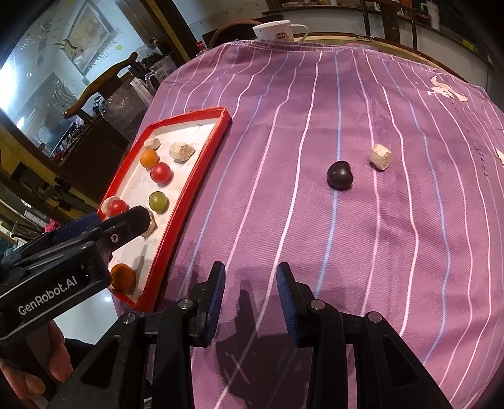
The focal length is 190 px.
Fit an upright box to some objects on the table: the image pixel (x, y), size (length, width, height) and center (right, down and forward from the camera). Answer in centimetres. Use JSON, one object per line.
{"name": "dark purple round fruit", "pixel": [340, 176], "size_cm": [2.4, 2.3, 1.8], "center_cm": [8.5, -2.7, 17.4]}

